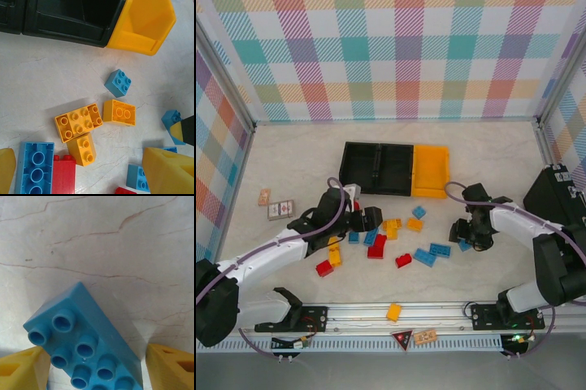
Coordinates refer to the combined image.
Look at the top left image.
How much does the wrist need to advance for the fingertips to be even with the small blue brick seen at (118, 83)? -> 0.160m
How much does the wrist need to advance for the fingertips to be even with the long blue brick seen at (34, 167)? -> 0.046m
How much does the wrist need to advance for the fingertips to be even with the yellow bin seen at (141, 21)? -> 0.284m
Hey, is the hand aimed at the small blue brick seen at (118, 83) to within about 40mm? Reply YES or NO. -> NO
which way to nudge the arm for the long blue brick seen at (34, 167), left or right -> left
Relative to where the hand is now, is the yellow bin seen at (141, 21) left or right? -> right
